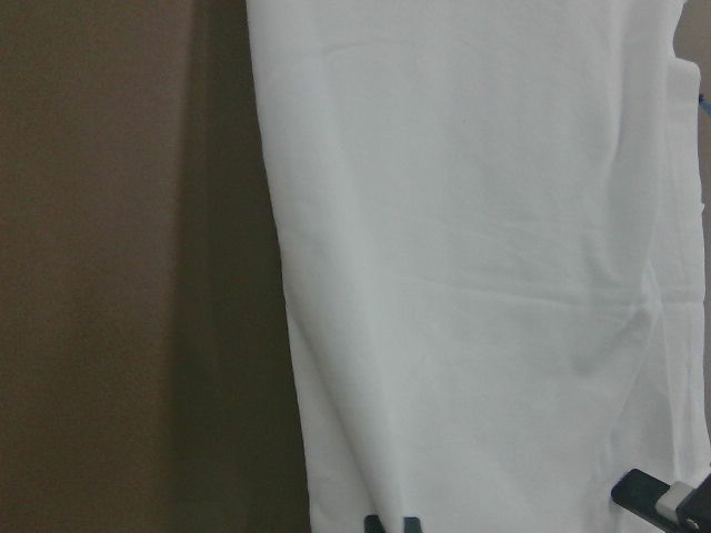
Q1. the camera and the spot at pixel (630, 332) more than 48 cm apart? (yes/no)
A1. no

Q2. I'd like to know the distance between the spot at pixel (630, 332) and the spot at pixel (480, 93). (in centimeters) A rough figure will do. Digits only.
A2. 16

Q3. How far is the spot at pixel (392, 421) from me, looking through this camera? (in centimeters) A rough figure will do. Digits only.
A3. 20

